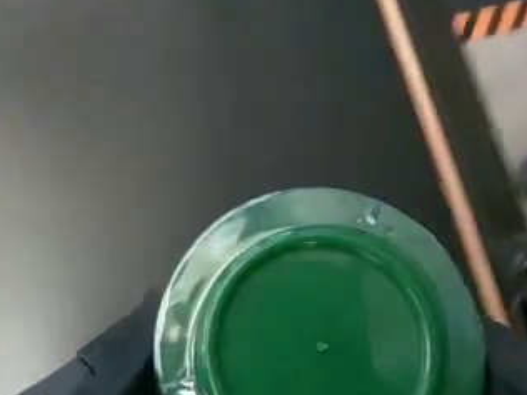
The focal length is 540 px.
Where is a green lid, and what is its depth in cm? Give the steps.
Position in the image: (321, 350)
Opposite edges: (155, 353), (482, 348)
Span in the image = sqrt((482 - 155)^2 + (353 - 348)^2) = 327 px
True span: about 4.1 cm
Distance = focal length * true span / span in the image = 540 * 4.1 / 327 = 6.8 cm
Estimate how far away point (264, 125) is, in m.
0.17
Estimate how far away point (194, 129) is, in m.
0.17
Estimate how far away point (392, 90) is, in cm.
18.0
